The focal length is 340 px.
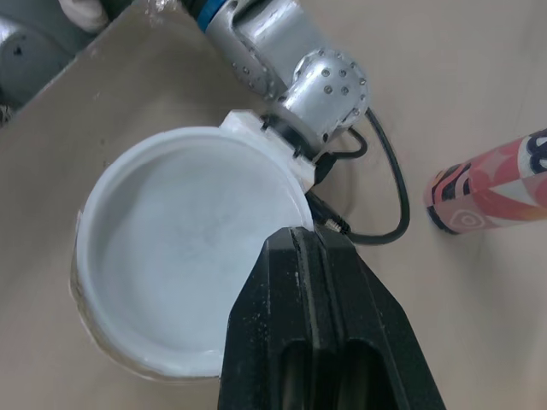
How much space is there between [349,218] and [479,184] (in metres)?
0.10

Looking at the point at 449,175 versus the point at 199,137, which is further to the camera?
the point at 449,175

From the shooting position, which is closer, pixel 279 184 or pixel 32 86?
pixel 279 184

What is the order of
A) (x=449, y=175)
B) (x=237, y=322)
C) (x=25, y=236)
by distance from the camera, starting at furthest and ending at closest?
(x=449, y=175) > (x=25, y=236) > (x=237, y=322)

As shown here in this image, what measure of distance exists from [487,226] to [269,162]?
241 mm

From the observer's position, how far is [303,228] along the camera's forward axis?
98 millimetres

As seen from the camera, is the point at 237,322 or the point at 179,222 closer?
the point at 237,322

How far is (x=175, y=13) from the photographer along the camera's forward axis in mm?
268

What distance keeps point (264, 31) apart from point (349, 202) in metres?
0.15

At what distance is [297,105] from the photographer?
0.20 m

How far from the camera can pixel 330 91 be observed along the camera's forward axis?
0.667 feet

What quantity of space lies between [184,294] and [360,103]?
0.16 m

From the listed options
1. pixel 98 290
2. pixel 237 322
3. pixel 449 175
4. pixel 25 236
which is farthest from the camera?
pixel 449 175

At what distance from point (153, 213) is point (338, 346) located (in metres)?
0.07

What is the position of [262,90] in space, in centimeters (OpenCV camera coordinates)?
(-0.9, -7.8, 22.5)

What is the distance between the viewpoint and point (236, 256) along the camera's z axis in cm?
10.4

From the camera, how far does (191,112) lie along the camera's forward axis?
0.26 meters

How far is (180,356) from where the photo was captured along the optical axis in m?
0.09

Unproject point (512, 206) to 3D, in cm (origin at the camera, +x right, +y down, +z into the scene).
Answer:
(16.9, 0.0, 23.6)

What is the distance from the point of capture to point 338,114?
20.4cm

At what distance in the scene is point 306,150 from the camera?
0.676ft

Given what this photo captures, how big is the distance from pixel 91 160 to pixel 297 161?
0.472 feet

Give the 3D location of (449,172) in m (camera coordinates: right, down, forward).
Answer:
(0.154, -0.030, 0.294)
